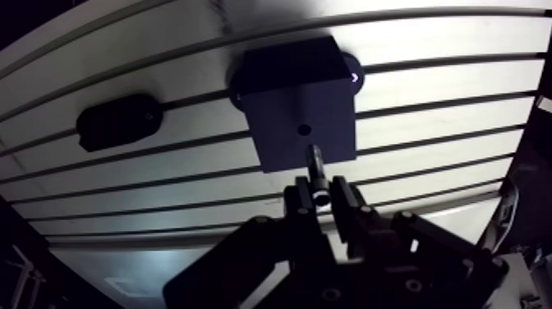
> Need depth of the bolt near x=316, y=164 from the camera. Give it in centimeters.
approximately 18.8 cm
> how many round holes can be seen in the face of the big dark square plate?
just one
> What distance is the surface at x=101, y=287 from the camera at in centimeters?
approximately 59.6 cm
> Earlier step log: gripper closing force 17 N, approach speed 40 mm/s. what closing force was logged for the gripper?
The logged gripper closing force was 17 N.
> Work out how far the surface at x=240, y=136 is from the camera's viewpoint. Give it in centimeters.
approximately 31.9 cm
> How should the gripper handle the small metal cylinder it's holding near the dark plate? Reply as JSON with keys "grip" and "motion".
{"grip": "firm and centered so it doesn't tilt or slip", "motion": "line it up with the hole first, then move in slowly and stop if it binds"}
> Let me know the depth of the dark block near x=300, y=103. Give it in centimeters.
approximately 20.4 cm
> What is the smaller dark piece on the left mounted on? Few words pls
the pale slatted panel
